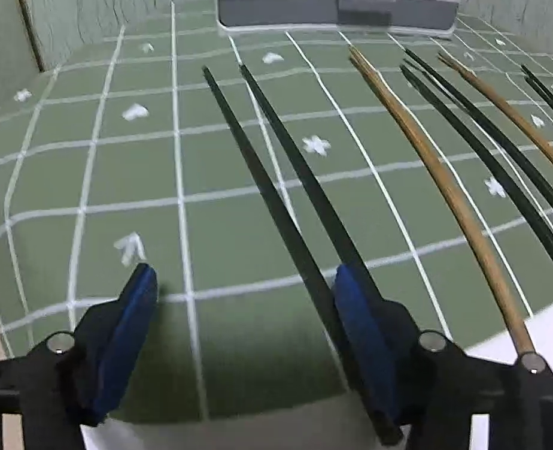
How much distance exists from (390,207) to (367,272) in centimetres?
4.0

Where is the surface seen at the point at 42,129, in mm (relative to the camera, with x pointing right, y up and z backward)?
(-147, 57, -192)

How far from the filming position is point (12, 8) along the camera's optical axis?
525 mm

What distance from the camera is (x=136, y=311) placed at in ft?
0.324

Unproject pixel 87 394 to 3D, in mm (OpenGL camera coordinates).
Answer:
(-39, -38, -66)

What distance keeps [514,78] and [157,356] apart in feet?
1.172

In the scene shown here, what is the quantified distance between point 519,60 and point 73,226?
43.2 cm

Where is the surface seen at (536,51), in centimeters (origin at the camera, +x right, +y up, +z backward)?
(33.3, 20.0, -33.7)

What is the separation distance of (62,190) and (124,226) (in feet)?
0.148

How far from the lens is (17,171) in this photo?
0.560ft

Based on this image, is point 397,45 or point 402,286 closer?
point 402,286

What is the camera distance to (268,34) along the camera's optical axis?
0.924 feet

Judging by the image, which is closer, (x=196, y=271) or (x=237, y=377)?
(x=237, y=377)

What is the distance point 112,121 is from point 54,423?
188 mm

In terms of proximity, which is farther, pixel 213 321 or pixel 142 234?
pixel 142 234

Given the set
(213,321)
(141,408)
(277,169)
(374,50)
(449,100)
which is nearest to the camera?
(141,408)

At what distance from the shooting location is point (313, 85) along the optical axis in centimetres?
23.2

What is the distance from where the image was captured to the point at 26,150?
18.0 centimetres

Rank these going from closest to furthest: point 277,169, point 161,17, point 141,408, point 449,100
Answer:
point 141,408, point 277,169, point 449,100, point 161,17

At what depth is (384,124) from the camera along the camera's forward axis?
0.210 metres

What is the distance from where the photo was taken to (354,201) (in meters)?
0.173

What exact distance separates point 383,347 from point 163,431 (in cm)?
7.7

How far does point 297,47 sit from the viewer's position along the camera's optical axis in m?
0.266
